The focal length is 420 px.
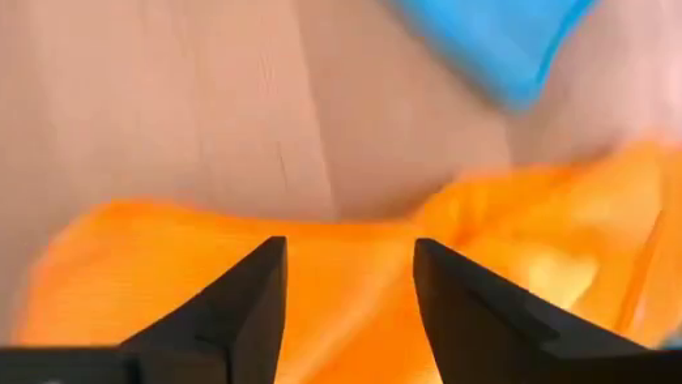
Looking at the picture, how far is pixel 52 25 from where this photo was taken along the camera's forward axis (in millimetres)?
133

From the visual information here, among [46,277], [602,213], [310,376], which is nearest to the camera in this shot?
[46,277]

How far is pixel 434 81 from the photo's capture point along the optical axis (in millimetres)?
191

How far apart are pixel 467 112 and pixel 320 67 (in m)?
0.07

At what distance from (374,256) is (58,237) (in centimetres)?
11.2

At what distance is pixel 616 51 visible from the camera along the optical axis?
0.23 metres

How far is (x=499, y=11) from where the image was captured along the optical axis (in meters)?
0.21

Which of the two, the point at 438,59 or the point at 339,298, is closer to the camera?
the point at 339,298

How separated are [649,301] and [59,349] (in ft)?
0.87

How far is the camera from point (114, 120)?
0.14 meters

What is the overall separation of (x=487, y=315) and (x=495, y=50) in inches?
6.43

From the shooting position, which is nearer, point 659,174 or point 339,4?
point 339,4

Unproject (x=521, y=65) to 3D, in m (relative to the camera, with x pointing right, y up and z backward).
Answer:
(0.088, 0.061, -0.210)

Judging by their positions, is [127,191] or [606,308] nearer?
[127,191]

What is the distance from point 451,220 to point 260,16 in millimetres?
114

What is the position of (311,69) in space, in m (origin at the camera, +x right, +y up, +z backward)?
(-0.012, 0.048, -0.169)

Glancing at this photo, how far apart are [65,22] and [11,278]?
0.09m

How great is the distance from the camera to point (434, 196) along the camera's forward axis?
19.0 centimetres

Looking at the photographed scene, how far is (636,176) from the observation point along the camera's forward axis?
22.1 centimetres

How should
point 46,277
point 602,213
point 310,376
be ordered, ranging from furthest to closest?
point 602,213, point 310,376, point 46,277

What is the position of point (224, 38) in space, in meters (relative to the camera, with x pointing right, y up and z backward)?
(-0.043, 0.056, -0.154)

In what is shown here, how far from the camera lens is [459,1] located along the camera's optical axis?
198mm

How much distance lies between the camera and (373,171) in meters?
0.18
